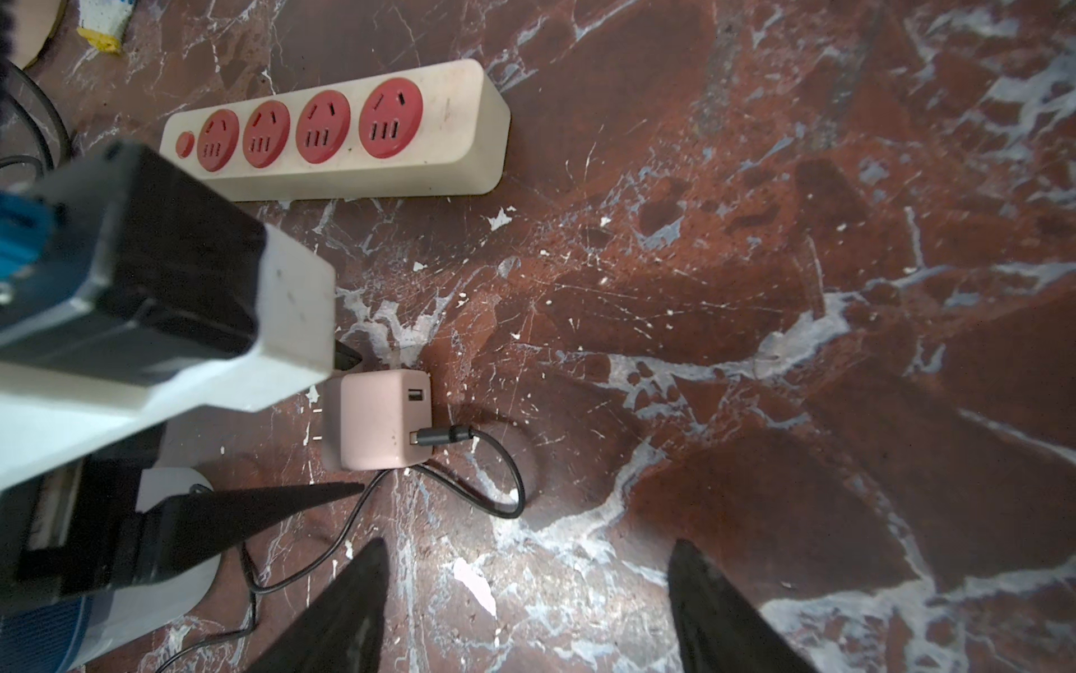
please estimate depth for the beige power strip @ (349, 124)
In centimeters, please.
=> 19.2
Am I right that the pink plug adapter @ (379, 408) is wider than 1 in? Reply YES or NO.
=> YES
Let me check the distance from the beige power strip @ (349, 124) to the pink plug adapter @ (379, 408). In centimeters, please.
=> 13.4
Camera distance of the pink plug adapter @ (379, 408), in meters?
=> 0.169
